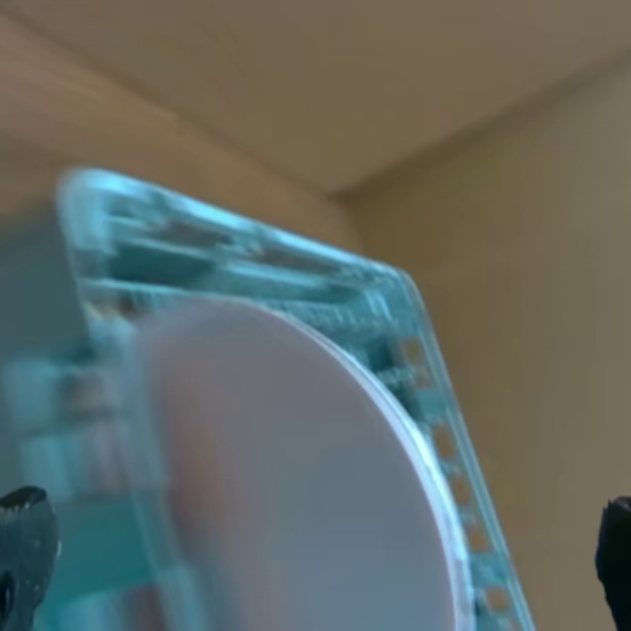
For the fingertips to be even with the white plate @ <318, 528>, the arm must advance 6.9 cm.
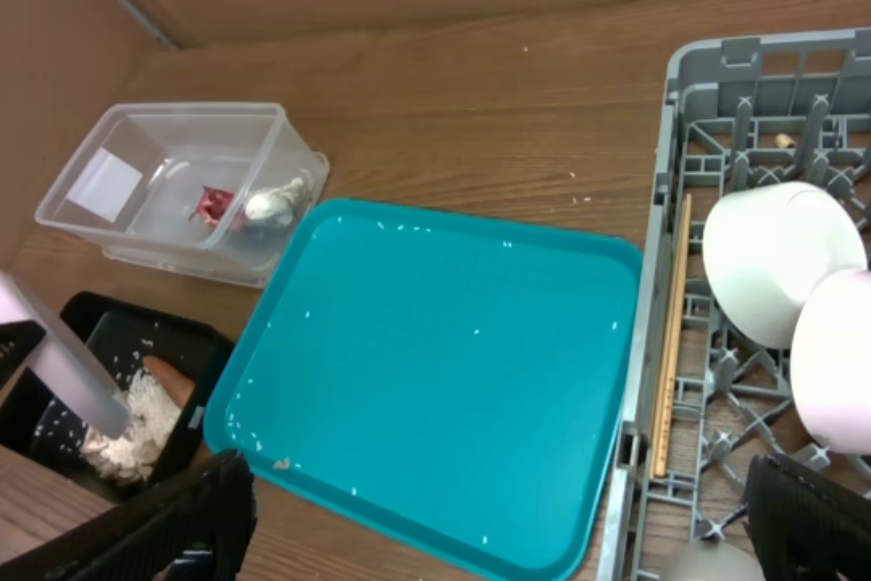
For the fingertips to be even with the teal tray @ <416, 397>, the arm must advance 33.0 cm.
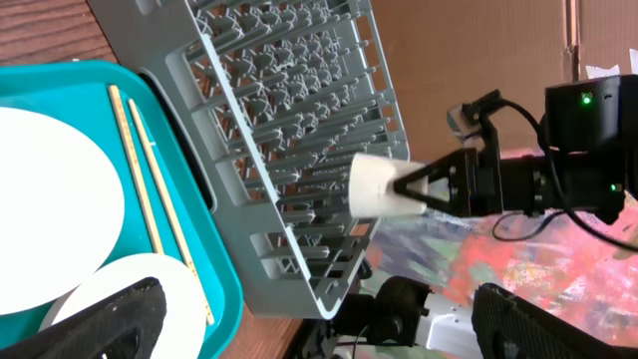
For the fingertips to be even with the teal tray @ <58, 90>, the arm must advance 19.2 cm.
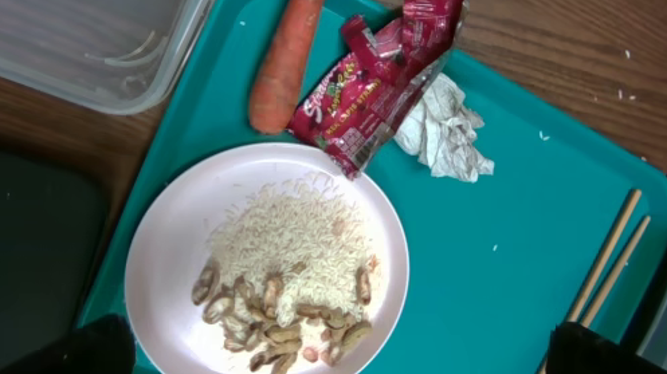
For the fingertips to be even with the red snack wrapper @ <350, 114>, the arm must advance 20.5 cm.
